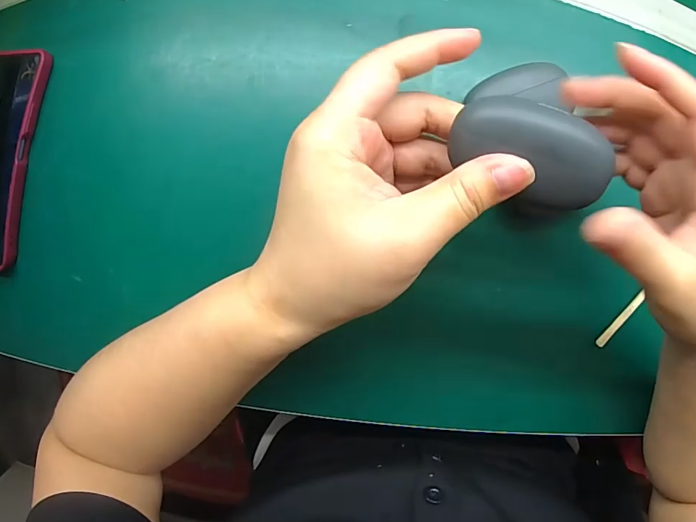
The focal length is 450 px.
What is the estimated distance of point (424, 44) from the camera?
154mm

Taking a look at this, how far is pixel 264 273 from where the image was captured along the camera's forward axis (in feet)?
0.597

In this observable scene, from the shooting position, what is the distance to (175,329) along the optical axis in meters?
0.202

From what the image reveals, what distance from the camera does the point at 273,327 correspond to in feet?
0.591

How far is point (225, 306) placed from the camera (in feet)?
0.620

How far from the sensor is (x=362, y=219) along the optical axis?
0.506ft

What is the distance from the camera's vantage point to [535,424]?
27.2cm

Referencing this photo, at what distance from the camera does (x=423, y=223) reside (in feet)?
0.500
